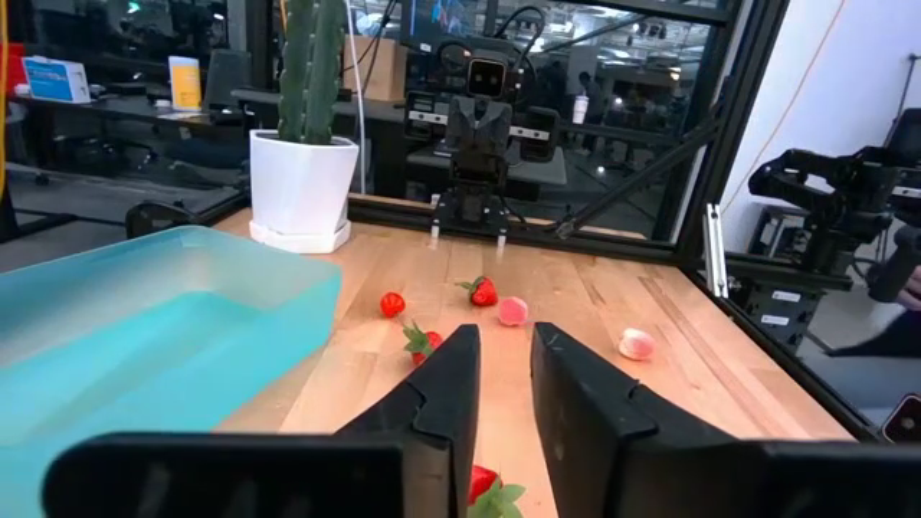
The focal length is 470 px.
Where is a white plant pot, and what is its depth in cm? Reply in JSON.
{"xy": [302, 173], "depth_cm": 55.9}
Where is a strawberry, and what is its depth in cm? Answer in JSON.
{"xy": [481, 288], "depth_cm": 53.4}
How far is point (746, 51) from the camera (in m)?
0.643
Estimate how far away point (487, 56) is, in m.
0.570
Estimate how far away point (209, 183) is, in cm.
327.6
